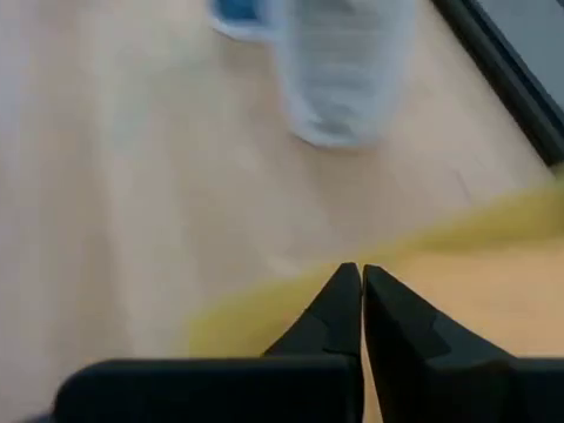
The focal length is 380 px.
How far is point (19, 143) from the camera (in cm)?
29.5
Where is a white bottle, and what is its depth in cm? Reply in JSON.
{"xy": [340, 37], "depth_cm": 19.2}
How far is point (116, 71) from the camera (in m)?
0.321
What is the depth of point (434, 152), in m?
0.274
